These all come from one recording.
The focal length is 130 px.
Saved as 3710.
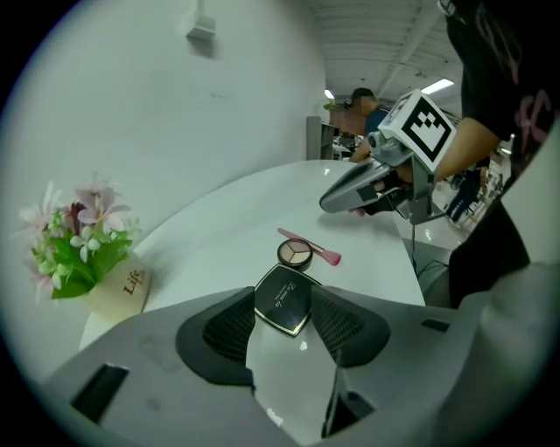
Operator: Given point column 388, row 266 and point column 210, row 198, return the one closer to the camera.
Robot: point column 388, row 266
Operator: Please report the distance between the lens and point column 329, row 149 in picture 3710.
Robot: 1.528 m
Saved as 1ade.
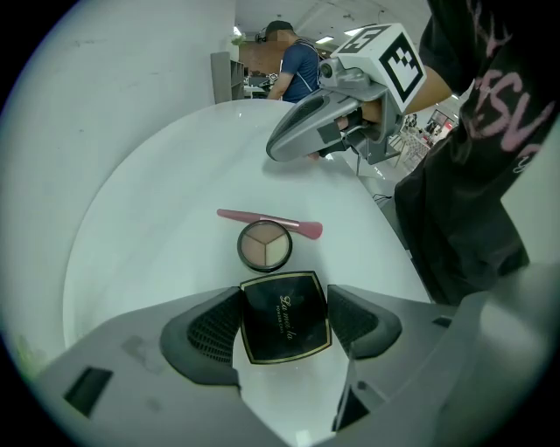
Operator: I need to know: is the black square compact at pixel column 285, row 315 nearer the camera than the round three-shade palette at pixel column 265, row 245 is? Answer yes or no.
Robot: yes
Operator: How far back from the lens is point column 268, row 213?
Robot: 0.150 m
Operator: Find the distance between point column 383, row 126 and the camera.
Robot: 0.095 m
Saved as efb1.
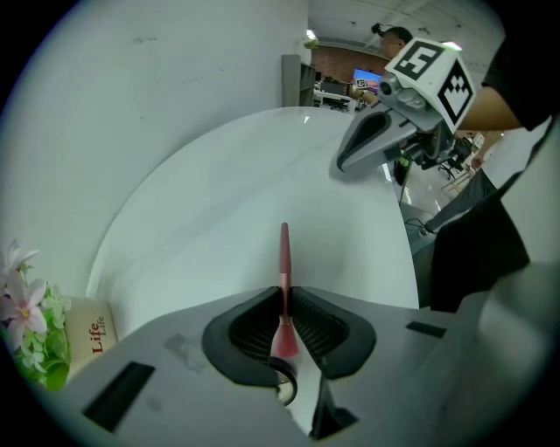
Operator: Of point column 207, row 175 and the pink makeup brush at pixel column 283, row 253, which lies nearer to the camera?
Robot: the pink makeup brush at pixel column 283, row 253
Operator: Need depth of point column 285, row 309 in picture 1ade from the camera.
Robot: 0.083 m
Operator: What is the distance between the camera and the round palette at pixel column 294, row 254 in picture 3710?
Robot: 0.173 m
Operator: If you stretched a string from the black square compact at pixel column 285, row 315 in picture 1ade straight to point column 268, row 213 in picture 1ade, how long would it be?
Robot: 0.104 m
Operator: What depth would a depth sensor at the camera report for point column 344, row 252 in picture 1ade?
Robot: 0.136 m
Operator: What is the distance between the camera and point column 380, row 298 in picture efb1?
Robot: 0.111 m
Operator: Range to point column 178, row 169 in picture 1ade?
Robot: 0.175 m
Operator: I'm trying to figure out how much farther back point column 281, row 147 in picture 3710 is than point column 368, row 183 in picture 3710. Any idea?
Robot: 0.627 m
